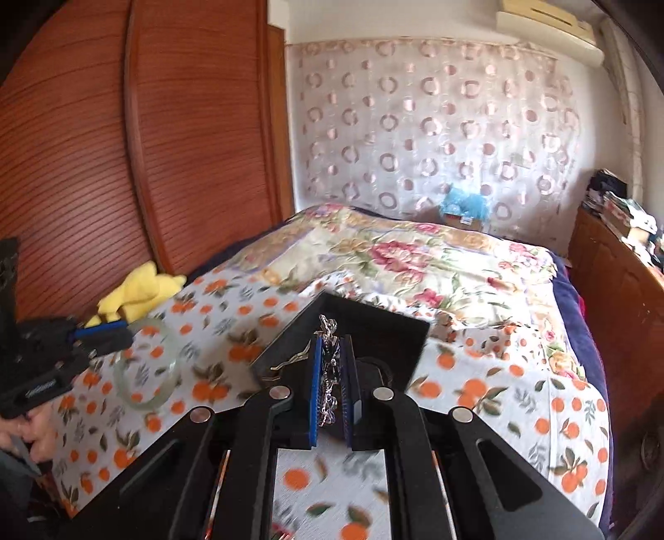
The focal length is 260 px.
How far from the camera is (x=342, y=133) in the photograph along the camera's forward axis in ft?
6.006

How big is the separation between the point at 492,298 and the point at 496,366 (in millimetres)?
648

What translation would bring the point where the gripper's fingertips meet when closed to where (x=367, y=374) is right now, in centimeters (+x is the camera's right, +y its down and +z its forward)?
(1.3, -0.1, -3.8)

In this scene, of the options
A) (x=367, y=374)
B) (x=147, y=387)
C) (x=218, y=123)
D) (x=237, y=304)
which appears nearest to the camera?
(x=367, y=374)

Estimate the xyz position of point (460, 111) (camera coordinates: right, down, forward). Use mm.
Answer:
(922, -1196, 1349)

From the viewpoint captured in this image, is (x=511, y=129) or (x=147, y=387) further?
(x=511, y=129)

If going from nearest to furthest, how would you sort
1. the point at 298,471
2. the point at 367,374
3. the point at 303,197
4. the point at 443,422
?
1. the point at 443,422
2. the point at 367,374
3. the point at 298,471
4. the point at 303,197

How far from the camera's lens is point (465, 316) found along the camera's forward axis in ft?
2.315

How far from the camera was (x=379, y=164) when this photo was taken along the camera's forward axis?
1846mm

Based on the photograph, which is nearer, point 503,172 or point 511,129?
point 511,129

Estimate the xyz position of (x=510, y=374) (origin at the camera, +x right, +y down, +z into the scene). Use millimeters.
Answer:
(206, 108, 227)

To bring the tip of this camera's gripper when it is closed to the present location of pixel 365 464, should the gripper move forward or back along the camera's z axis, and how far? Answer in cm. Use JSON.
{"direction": "forward", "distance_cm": 4.6}

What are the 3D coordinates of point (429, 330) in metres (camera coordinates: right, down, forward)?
(0.093, 0.047, 0.226)

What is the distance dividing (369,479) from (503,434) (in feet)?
0.450

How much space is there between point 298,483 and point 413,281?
0.806 m

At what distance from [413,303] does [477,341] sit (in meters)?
0.249

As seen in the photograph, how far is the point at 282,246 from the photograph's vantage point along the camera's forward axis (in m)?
1.050

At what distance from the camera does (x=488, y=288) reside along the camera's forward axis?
81.2 cm

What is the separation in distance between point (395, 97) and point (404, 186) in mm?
719

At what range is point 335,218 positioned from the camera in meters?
1.334

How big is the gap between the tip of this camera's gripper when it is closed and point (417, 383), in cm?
16.0

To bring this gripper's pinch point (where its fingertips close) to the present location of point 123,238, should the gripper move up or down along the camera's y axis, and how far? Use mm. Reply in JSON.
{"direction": "up", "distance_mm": 179}

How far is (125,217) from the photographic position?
640 mm

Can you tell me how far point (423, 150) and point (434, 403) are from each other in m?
1.884

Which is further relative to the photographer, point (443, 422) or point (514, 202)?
point (514, 202)

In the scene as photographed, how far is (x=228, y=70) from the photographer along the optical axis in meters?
0.759

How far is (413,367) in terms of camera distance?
19.8cm
